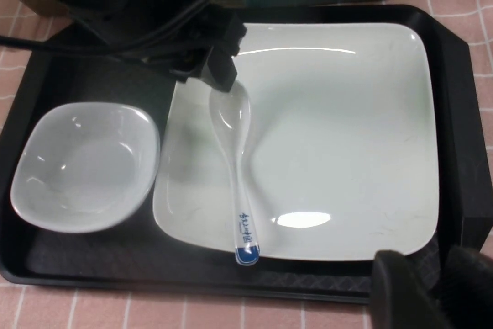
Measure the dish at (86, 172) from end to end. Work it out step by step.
Physical size ≈ 12.0 cm
Edges: (23, 151), (152, 183)
Size in pixels = √((152 − 23)² + (183 − 151)²) = 133 px
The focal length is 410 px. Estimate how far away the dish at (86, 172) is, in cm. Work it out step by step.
Distance from the camera = focal length × physical size ÷ size in pixels = 410 × 12.0 ÷ 133 = 37.0 cm
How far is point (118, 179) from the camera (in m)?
0.384
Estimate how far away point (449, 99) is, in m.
0.367
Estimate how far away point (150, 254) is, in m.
0.357
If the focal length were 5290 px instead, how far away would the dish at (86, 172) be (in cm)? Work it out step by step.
Distance from the camera = focal length × physical size ÷ size in pixels = 5290 × 12.0 ÷ 133 = 477.3 cm
